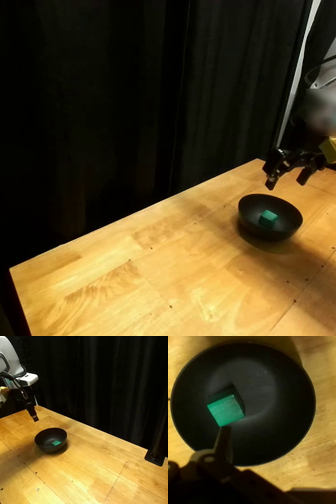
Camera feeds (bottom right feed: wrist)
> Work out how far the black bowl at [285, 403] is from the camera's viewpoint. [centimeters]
35.3 centimeters
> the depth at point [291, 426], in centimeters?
35.4 centimeters
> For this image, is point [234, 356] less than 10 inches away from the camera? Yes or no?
no
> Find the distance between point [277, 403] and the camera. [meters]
0.359 meters
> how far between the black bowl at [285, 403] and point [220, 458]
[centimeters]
24.9 centimeters
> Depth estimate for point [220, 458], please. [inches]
4.6 inches
